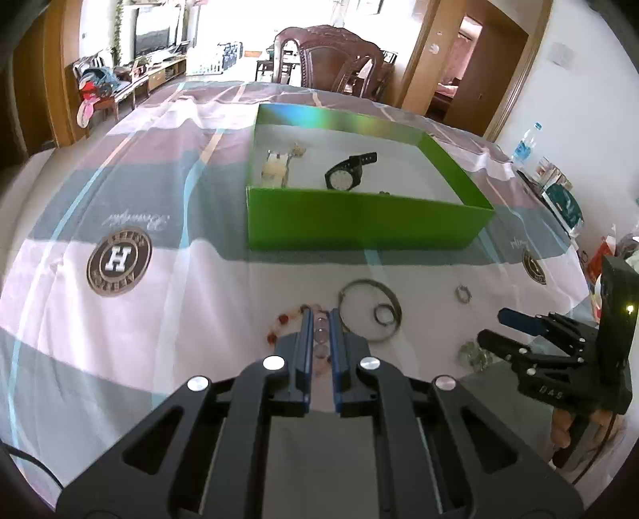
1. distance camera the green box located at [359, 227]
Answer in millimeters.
222
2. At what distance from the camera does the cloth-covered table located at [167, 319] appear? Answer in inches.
6.5
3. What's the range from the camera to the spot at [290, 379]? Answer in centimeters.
7.3
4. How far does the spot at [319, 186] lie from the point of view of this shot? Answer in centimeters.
30.2
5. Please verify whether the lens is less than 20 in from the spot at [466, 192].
Yes.
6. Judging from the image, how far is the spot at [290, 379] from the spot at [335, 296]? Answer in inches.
5.6
